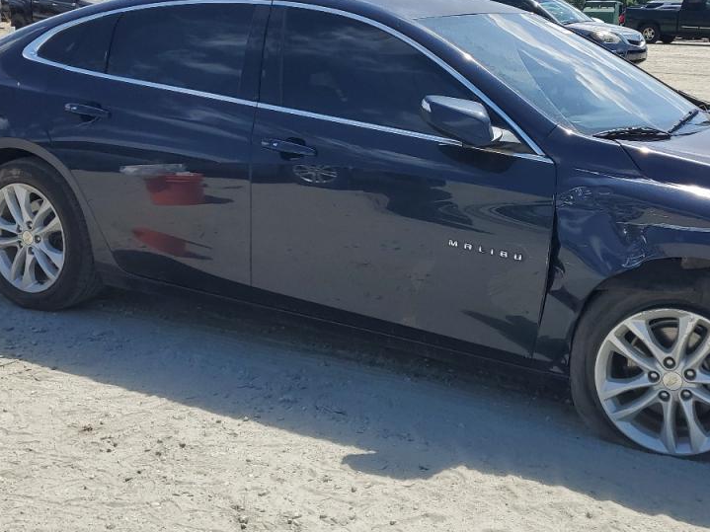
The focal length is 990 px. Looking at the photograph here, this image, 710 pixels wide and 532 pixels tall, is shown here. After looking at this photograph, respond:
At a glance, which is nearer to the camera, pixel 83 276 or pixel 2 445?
pixel 2 445

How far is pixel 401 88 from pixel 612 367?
139cm

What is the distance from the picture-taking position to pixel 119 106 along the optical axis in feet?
15.4

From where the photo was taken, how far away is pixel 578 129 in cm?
373

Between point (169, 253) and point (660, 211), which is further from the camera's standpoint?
point (169, 253)

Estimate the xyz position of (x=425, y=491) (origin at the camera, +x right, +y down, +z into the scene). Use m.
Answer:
(0.24, 0.76, 3.41)

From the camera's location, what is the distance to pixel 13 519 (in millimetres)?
3313

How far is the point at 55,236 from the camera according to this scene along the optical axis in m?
5.03

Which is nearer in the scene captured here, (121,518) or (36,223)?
(121,518)

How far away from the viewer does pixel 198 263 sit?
4.53 meters

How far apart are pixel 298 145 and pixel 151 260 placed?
999mm

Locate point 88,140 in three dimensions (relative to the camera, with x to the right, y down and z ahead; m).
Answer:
(-1.23, -0.59, 4.75)

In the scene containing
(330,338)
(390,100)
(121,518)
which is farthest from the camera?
(330,338)

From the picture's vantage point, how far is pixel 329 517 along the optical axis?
326 centimetres

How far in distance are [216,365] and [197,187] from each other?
2.60ft

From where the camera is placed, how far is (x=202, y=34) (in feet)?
15.0

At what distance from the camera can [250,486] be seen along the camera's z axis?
347cm

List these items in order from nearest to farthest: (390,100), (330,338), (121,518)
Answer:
(121,518) < (390,100) < (330,338)

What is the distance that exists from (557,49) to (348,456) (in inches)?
82.0

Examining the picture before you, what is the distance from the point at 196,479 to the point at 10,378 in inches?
51.4

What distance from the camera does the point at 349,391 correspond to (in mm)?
4185

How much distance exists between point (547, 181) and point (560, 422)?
979 mm

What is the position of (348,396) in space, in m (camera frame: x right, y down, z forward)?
(-0.02, 0.53, 4.14)
